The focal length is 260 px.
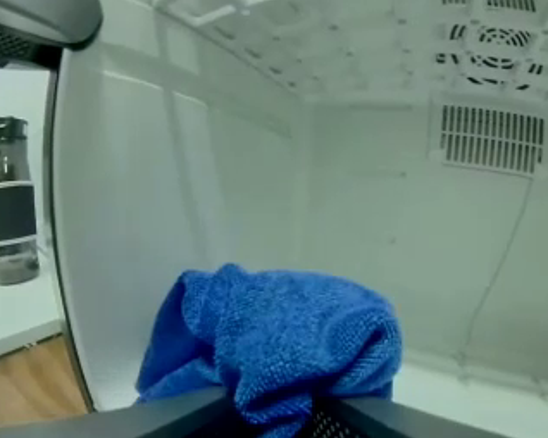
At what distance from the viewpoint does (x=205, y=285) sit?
0.332 feet

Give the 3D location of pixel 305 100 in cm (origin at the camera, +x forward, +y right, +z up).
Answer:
(25.1, 3.1, 11.8)

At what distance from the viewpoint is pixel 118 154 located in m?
0.110

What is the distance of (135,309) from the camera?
0.403 ft

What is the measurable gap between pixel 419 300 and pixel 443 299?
0.022 meters

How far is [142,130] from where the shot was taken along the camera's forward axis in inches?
4.68

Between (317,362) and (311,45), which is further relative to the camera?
(311,45)

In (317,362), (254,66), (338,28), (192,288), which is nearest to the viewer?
(317,362)

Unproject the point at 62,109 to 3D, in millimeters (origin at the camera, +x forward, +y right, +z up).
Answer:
(87, -85, 47)

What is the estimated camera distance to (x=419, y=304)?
0.208 m

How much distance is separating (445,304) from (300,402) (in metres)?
0.186

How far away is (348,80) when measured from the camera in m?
0.194

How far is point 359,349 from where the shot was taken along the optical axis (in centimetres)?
7.8

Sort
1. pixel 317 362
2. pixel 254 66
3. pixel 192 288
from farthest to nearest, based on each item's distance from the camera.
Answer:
1. pixel 254 66
2. pixel 192 288
3. pixel 317 362

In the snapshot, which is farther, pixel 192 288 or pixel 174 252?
pixel 174 252

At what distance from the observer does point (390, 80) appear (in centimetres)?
18.1

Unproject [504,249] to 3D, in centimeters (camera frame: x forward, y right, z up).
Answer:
(17.3, 19.1, -1.9)

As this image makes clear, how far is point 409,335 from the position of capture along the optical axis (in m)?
0.210

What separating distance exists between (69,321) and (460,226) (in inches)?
10.72

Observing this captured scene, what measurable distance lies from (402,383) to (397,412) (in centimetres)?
10.0

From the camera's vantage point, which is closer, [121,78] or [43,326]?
[121,78]

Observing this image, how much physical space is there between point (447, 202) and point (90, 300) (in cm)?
25.6

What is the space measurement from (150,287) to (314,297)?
3.63 inches
